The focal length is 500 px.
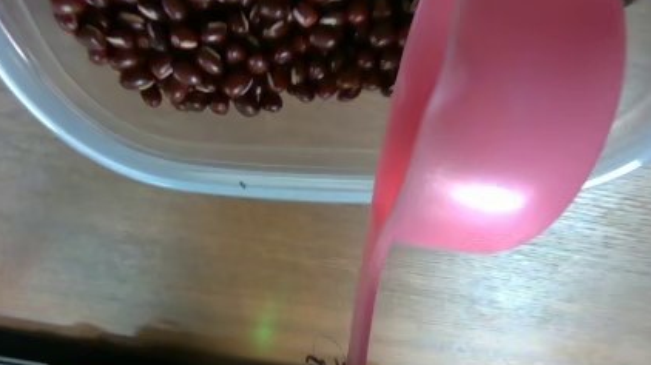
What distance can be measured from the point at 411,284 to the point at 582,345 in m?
0.111

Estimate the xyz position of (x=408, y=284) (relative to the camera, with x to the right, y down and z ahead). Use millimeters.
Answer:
(45, 55, 266)

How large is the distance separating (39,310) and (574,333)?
0.351m

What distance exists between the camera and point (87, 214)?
27.3cm

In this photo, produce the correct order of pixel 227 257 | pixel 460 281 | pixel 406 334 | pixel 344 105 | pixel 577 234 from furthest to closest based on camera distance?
pixel 406 334, pixel 227 257, pixel 460 281, pixel 577 234, pixel 344 105

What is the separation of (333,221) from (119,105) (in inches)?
4.24

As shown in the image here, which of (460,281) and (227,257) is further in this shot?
(227,257)

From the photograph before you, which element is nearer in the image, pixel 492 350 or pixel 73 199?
pixel 73 199

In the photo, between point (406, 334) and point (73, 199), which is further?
point (406, 334)

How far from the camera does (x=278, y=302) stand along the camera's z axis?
298 mm

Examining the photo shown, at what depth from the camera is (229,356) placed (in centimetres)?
35.6

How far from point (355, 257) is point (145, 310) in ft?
0.521

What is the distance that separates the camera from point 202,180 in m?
0.235

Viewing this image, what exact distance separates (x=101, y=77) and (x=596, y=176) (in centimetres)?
20.5

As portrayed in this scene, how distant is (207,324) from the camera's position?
0.329m

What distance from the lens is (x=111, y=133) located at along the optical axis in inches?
9.20

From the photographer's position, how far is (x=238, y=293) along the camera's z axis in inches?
11.78

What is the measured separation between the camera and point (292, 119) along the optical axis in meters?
0.206

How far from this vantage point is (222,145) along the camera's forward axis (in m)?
0.222

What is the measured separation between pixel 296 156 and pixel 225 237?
0.073m

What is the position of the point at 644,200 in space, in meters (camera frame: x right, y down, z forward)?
(0.134, 0.008, 0.202)

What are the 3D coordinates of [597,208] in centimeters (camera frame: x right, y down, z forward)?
(11.8, 1.1, 20.9)

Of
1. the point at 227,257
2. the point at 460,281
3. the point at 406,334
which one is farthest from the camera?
the point at 406,334
